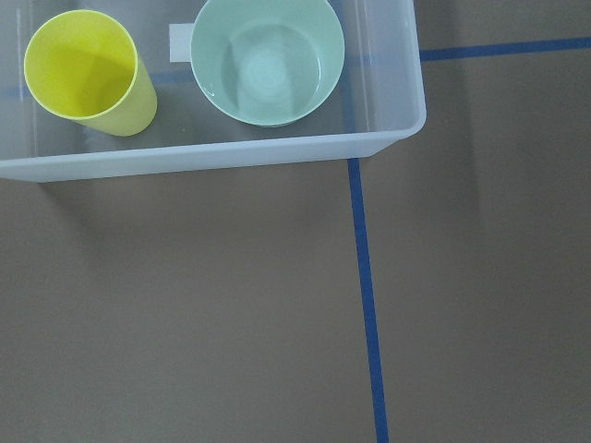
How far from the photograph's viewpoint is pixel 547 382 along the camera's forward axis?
36.4 centimetres

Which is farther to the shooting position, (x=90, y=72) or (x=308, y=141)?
(x=90, y=72)

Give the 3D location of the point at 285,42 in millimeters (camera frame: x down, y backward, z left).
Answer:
(-159, -377, 9)

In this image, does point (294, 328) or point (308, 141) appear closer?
point (308, 141)

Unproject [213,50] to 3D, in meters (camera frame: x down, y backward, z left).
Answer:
(-0.146, -0.360, 0.069)

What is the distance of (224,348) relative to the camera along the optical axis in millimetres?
361

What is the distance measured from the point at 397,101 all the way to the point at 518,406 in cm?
27.4

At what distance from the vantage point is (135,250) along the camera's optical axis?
365 millimetres

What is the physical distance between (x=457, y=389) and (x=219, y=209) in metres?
0.253

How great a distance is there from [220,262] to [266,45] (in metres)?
0.194

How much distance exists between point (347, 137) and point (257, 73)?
14.0cm

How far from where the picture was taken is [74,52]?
0.325 m

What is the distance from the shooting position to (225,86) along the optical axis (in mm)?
374

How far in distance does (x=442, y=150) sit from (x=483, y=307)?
14.0cm

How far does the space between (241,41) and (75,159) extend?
182 mm

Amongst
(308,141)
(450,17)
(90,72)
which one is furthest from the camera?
(450,17)

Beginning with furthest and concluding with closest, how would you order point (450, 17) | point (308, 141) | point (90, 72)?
1. point (450, 17)
2. point (90, 72)
3. point (308, 141)

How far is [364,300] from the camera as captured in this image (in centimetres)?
36.6

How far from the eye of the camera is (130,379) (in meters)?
0.358

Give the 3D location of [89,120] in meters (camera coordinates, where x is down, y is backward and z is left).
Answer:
(-0.071, -0.294, 0.142)

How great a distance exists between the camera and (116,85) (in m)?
0.371

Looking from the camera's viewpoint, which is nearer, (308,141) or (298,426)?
(308,141)

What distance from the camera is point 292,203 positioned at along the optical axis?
37.0 cm
